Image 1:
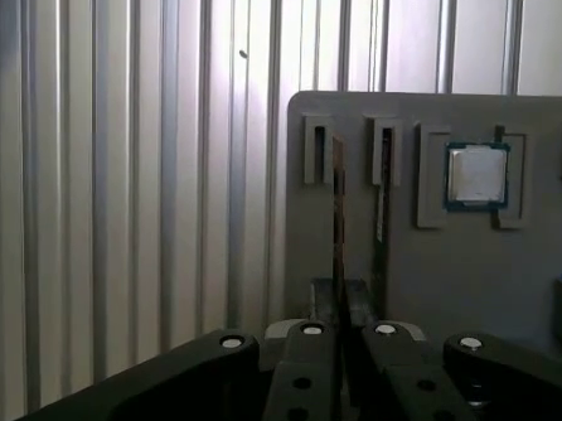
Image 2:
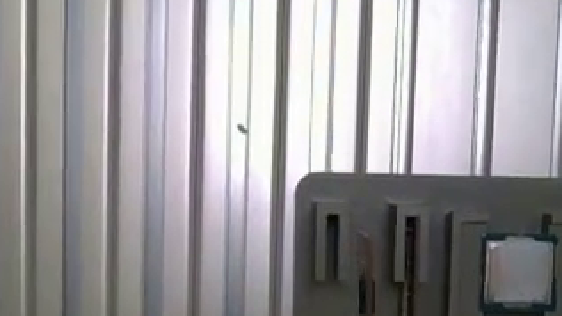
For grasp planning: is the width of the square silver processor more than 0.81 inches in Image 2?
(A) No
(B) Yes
(B)
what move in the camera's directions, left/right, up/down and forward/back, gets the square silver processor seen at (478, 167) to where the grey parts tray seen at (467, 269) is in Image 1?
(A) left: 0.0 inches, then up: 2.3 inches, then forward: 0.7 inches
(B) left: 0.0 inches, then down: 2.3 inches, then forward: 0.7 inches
(B)
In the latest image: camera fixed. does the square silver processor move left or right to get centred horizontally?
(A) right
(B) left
(B)
